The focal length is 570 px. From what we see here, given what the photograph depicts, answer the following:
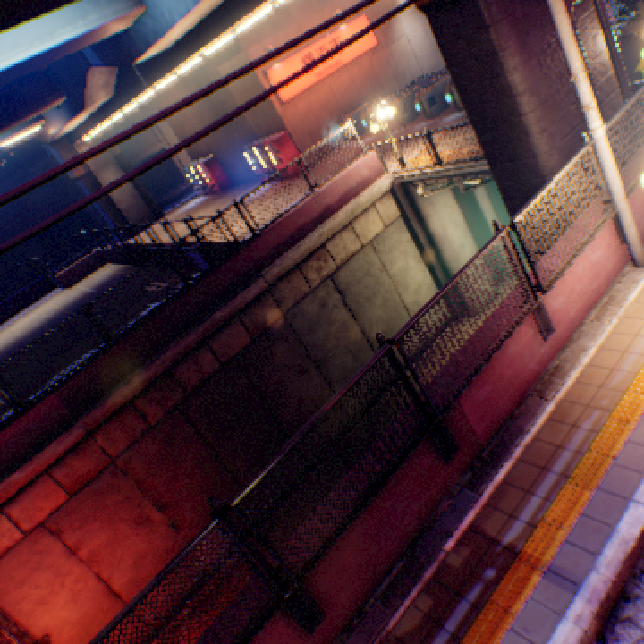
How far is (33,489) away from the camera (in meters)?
14.5

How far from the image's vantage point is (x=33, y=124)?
2854cm

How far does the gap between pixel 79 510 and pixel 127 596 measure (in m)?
2.85

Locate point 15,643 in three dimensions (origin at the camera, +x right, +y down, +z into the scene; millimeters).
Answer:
(-7181, 7509, 14727)

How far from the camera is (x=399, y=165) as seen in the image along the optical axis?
1886 centimetres

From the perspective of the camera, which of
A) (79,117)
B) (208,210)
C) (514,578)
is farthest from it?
(208,210)

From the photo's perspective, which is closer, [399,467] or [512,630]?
[512,630]

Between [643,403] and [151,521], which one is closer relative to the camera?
[643,403]

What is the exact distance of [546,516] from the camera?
6.07 meters

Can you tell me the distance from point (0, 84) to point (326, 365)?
1184cm

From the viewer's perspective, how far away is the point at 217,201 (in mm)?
32293

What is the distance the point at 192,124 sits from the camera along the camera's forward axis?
32738 millimetres

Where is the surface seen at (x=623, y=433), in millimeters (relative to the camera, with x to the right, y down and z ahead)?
(3435, 1246, 6360)

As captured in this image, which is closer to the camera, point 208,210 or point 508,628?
point 508,628

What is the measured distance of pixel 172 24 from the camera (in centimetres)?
1451

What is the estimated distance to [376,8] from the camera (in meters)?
27.9

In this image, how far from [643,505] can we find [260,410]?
12988mm

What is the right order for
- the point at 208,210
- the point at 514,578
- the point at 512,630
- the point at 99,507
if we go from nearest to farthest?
the point at 512,630
the point at 514,578
the point at 99,507
the point at 208,210

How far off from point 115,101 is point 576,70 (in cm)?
2227

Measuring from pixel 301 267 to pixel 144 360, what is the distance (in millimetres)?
5295

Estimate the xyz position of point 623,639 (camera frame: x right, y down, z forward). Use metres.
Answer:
(2.63, 2.73, 4.99)

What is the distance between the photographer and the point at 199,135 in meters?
3.14

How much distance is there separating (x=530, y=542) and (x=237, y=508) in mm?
3042
